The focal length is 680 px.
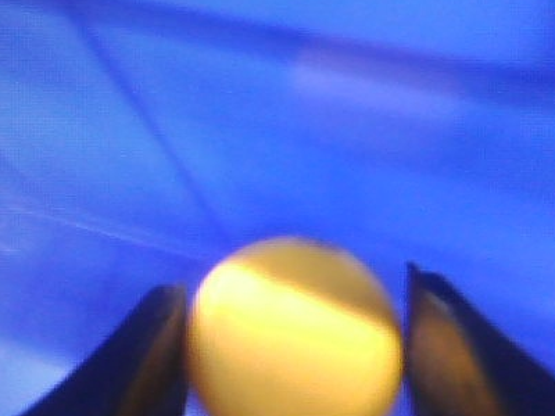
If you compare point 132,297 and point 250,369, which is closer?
point 250,369

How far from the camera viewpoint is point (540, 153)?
9.8cm

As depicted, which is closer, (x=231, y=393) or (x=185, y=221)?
(x=231, y=393)

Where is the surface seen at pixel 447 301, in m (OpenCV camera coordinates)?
(0.025, 0.014, 0.102)

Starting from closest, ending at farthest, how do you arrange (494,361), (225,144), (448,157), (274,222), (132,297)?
(494,361)
(448,157)
(225,144)
(274,222)
(132,297)

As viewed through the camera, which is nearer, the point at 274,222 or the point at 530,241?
the point at 530,241

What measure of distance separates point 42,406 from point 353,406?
1.95 inches

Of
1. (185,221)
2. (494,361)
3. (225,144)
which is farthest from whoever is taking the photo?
(185,221)

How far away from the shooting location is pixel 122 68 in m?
0.12

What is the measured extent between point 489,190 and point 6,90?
0.327 feet

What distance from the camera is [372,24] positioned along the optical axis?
84 mm

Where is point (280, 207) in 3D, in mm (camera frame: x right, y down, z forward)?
(1, 0, 153)

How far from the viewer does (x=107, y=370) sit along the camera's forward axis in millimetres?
88

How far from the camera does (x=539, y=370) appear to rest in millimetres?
85

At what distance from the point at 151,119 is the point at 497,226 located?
0.223ft

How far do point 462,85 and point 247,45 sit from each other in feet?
0.10

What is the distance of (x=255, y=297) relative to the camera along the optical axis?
0.11m

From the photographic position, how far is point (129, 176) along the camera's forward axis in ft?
0.55

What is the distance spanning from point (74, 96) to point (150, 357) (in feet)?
0.21

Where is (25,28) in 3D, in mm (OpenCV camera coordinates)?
(-43, -31, 115)

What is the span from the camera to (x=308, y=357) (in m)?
0.11

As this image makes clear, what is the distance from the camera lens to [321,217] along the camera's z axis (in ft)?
0.49

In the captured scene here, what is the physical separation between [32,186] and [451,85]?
0.15 m
